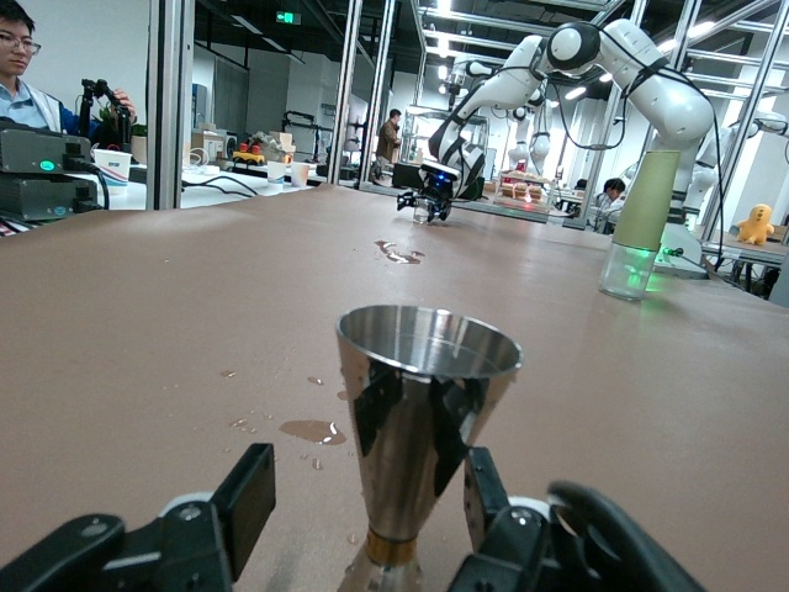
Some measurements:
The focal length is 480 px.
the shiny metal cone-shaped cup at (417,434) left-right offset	Right 1.5 centimeters.
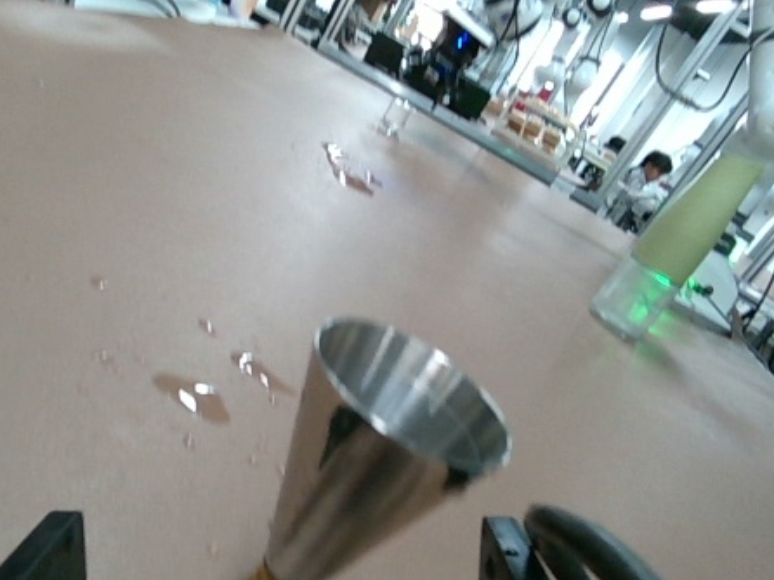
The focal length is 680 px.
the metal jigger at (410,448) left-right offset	Right 2.6 centimeters.
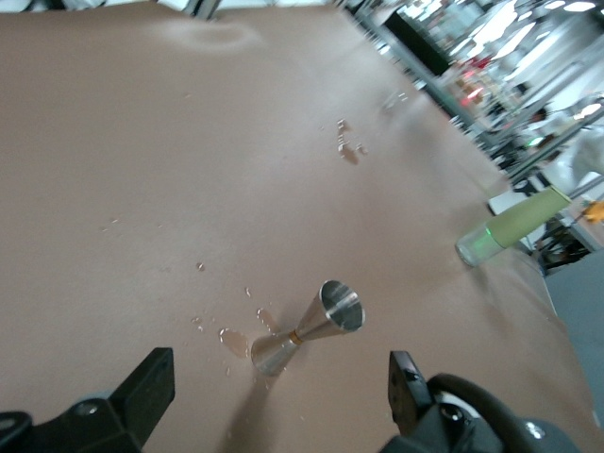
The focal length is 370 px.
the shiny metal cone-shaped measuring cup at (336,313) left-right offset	Right 3.7 centimeters.
